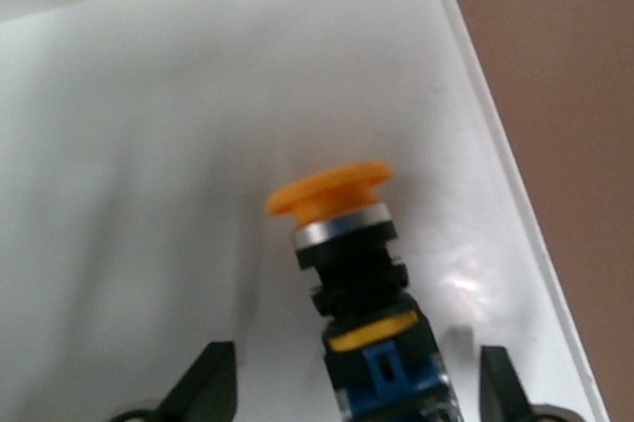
Q: I need the distance between the fingertips and the button seen at [360, 309]. [cm] A rough figure will do.
A: 3 cm
